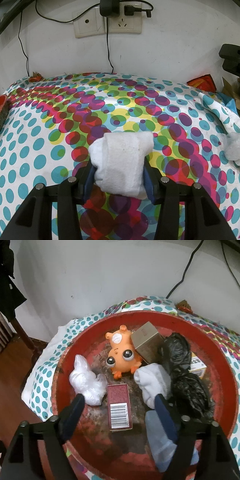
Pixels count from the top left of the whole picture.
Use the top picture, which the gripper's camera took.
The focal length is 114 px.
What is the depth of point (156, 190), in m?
0.065
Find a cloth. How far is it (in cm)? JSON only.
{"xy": [27, 147], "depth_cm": 14.8}
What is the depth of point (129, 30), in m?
0.187
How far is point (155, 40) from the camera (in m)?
0.194
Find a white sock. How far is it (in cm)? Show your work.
Pixel: (122, 162)
Edge pixels: (90, 158), (143, 165)
Apparent size = sqrt((143 - 90)**2 + (165 - 158)**2) = 53 px
Real size ~ 4.7 cm
Depth = focal length * real size / apparent size = 114 * 4.7 / 53 = 10.1 cm
